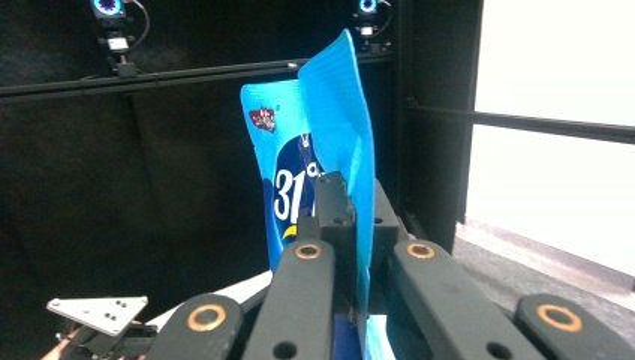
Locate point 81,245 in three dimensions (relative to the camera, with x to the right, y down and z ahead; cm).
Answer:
(-74.9, 20.9, 102.8)

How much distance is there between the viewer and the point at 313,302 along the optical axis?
57 mm

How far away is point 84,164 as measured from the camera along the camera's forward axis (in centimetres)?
97.5

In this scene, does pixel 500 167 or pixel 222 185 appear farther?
pixel 500 167

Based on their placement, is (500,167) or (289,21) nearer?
(289,21)

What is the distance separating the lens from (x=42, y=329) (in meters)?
1.033

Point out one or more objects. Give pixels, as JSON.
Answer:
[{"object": "blue pouch", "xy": [330, 135]}]

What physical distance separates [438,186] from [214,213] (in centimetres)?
94.4

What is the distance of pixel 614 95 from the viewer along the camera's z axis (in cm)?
125.7

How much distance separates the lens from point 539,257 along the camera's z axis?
5.308 ft

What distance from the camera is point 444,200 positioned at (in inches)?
56.00

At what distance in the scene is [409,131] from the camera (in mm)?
1459

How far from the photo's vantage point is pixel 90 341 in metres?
0.333

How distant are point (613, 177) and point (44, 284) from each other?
2102mm

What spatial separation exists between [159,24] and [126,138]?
0.361m

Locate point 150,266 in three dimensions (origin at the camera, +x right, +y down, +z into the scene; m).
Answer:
(-0.602, 0.313, 1.171)

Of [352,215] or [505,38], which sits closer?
[352,215]

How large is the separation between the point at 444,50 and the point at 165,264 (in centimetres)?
132.2
